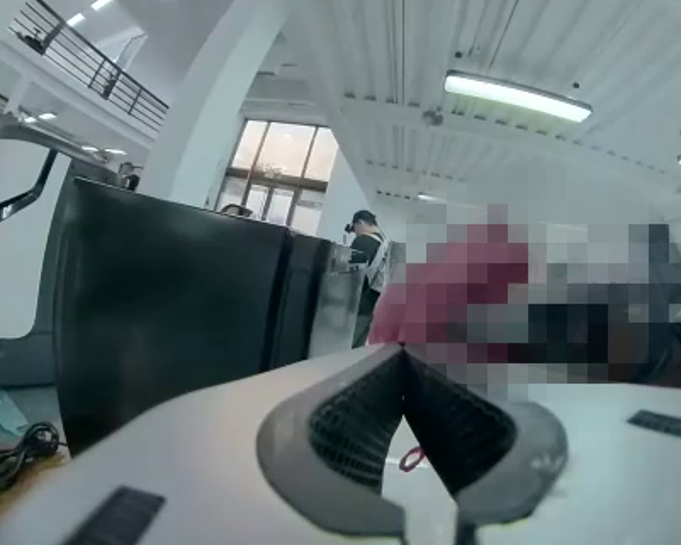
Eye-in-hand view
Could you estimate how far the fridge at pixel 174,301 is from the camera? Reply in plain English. Measured from the camera, the fridge at pixel 174,301 is 249 mm away.
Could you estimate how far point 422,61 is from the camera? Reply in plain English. Measured from the camera, point 422,61 is 1629 mm away.
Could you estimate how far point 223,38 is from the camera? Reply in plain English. Measured from the camera, point 223,38 is 947 mm away.
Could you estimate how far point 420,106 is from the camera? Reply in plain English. Measured from the camera, point 420,106 is 2273 mm away.
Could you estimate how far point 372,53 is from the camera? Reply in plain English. Measured from the camera, point 372,53 is 1705 mm away.
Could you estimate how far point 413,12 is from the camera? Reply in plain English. Measured from the camera, point 413,12 is 1167 mm away.
